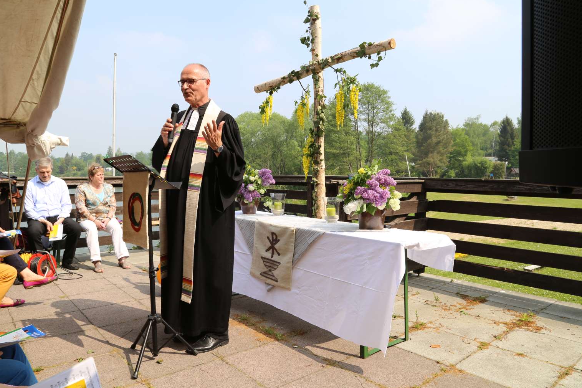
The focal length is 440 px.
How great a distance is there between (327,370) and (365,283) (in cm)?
62

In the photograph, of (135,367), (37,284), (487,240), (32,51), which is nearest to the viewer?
(32,51)

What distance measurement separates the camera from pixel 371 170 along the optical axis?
134 inches

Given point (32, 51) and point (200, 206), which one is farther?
point (200, 206)

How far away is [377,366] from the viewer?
2.93 metres

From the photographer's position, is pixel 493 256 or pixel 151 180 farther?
pixel 493 256

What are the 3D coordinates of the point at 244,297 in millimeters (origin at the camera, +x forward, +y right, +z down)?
(4605, -492, 1089)

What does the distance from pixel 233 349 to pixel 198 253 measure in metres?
0.76

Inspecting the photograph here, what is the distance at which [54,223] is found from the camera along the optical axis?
5.66 m

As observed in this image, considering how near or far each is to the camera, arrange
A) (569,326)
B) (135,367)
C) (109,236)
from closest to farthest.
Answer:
(135,367), (569,326), (109,236)

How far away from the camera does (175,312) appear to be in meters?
3.21

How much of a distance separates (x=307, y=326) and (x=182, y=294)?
1.14 m

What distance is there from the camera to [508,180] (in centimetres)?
475

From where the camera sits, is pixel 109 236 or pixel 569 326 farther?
pixel 109 236

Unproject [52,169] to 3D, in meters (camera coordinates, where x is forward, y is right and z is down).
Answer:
(5.81, -3.20, -0.32)

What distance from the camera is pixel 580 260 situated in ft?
14.4

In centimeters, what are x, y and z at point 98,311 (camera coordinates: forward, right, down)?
(405, -180, 110)

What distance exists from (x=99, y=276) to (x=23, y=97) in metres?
2.98

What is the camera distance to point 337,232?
3263 millimetres

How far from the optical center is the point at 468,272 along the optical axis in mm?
5160

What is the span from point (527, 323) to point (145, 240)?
10.7 feet

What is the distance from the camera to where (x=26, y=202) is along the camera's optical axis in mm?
5515

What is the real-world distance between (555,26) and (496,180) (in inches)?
173
